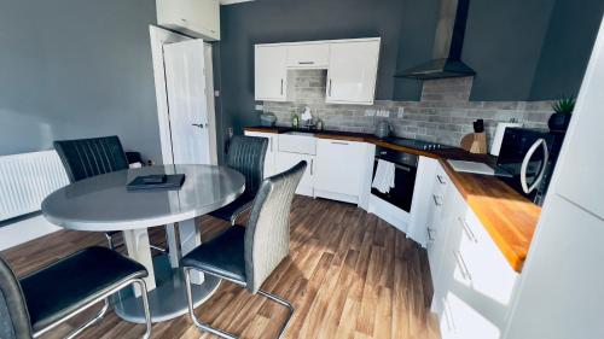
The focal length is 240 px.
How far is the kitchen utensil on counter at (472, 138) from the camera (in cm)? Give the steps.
Edges: (478, 118), (478, 153)
Physical size ≈ 31.8 cm
Apparent size = 153 - 118 = 35 px
Distance from the camera = focal length * physical size / apparent size = 240 * 31.8 / 35 = 218.1 cm
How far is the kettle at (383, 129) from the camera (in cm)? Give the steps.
Edges: (383, 118), (383, 138)
Physical size ≈ 24.9 cm
Apparent size = 138 - 118 = 20 px
Distance from the camera = focal length * physical size / apparent size = 240 * 24.9 / 20 = 298.8 cm
